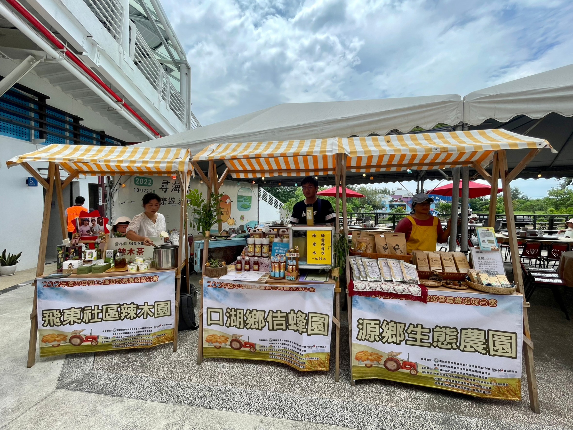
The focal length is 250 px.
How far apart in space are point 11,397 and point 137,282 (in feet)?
4.07

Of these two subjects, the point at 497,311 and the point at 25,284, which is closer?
the point at 497,311

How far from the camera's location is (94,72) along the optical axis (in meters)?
5.61

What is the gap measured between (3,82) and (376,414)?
23.6 ft

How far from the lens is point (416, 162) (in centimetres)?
306

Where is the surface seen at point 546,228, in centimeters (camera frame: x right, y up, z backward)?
(1101, -56, -1066)

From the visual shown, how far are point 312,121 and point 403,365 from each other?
2.88 meters

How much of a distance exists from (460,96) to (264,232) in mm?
2821

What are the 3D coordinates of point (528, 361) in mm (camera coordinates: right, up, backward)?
(1994, -1202, -2078)

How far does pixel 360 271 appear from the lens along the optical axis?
8.13ft

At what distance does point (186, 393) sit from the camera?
7.20ft

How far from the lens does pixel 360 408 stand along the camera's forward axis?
2.03 metres

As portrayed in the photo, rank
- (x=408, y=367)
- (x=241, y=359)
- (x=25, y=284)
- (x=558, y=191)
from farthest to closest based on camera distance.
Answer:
(x=558, y=191), (x=25, y=284), (x=241, y=359), (x=408, y=367)

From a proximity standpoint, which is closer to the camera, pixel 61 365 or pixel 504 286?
pixel 504 286

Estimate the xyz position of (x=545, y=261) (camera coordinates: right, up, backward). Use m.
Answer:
(6.89, -1.24, -6.72)

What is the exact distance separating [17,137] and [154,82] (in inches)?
174

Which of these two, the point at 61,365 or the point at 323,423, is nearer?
the point at 323,423

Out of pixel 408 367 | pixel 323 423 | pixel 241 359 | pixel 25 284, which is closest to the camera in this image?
pixel 323 423

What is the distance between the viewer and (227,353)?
2.62m

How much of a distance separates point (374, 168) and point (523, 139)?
1647 mm

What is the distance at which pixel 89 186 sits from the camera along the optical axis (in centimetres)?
816

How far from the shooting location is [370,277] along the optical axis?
2.39 meters

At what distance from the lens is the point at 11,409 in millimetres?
2016
